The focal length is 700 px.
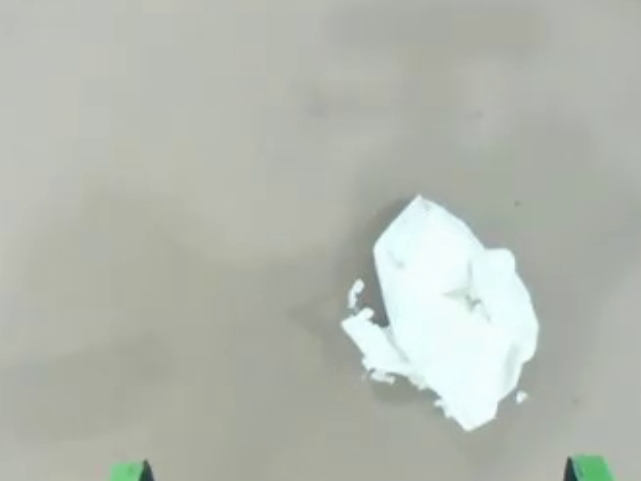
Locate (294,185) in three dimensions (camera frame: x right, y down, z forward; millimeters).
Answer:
(-11, -22, 279)

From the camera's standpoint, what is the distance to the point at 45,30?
27.9 centimetres

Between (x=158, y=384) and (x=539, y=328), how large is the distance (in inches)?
6.43

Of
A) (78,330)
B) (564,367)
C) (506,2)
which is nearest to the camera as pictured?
(506,2)

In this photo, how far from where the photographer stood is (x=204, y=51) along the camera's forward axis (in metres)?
0.274

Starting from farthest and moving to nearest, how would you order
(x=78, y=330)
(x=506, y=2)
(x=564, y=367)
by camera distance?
(x=78, y=330)
(x=564, y=367)
(x=506, y=2)

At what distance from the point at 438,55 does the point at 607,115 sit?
71 millimetres

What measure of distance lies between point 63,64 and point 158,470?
7.16 inches

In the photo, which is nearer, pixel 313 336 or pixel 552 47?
pixel 552 47

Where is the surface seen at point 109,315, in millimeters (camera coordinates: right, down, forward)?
(-91, 30, 296)

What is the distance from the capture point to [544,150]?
0.266m

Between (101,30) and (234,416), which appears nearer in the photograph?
(101,30)

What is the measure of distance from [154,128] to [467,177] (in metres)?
0.126

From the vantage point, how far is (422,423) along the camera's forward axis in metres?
0.289

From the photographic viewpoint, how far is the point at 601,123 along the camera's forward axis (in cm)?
26.1

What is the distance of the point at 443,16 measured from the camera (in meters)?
0.262

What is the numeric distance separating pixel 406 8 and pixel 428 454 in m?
0.184

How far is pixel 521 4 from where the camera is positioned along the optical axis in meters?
0.258

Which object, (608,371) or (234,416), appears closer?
(608,371)

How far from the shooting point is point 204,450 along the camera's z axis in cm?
30.1

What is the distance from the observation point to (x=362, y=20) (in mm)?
266

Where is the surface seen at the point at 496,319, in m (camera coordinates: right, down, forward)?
(0.070, 0.031, 0.277)

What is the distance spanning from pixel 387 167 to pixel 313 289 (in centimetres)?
5.7
